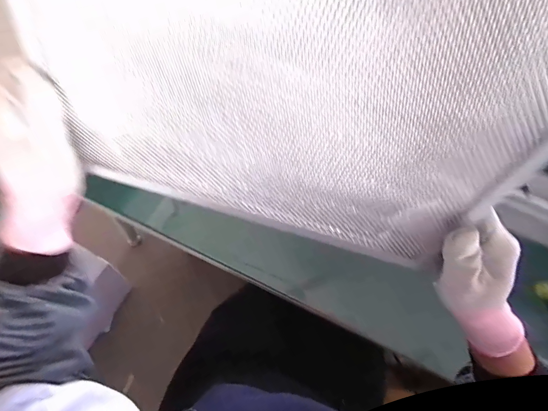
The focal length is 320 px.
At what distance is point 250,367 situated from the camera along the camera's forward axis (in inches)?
22.81

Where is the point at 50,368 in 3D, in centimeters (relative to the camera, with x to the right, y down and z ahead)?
(-21.1, 15.4, 29.1)

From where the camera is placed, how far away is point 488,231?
0.843 feet

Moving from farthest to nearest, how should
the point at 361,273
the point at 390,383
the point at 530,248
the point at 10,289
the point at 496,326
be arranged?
1. the point at 361,273
2. the point at 530,248
3. the point at 390,383
4. the point at 496,326
5. the point at 10,289

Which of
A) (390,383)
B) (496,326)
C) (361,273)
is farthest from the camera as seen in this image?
(361,273)

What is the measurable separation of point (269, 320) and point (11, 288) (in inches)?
17.30

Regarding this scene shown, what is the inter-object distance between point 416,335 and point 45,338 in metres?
0.699

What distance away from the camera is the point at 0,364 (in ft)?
0.882

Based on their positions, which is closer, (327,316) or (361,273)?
(327,316)

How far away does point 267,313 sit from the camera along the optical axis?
0.618m

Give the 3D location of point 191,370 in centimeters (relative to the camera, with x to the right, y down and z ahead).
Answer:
(-14.9, 29.1, 56.0)

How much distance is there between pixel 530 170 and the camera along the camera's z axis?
2.072 feet

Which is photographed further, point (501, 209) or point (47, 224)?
point (501, 209)

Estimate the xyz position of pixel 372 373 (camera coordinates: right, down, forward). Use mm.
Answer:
(160, 278, 544)

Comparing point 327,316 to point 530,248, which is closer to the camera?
point 327,316

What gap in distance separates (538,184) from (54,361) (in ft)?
2.639

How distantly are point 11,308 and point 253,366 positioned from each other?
426mm

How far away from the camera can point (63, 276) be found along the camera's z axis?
0.942 feet

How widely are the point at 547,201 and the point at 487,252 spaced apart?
51.9cm

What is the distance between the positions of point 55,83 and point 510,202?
73.7cm

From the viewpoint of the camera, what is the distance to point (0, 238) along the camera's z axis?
0.797 feet

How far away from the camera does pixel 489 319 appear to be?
0.955 feet

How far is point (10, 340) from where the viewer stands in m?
0.261
